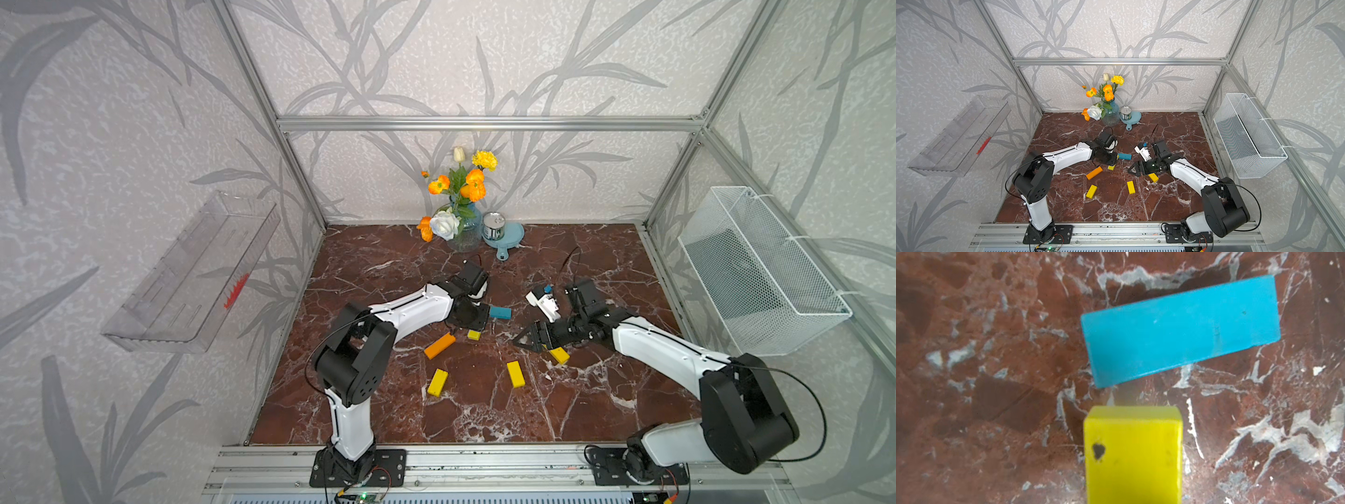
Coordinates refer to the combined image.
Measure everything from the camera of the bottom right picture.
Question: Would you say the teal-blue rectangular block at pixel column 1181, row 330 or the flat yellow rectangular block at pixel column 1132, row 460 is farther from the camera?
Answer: Comparing how far the teal-blue rectangular block at pixel column 1181, row 330 and the flat yellow rectangular block at pixel column 1132, row 460 are from the camera, the farther is the teal-blue rectangular block.

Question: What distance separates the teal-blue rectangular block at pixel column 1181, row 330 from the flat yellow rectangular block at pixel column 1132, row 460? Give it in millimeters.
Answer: The 3D distance between the teal-blue rectangular block at pixel column 1181, row 330 and the flat yellow rectangular block at pixel column 1132, row 460 comes to 60mm.

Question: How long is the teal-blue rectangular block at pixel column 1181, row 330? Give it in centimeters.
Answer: At full length, the teal-blue rectangular block at pixel column 1181, row 330 measures close to 9.0cm.

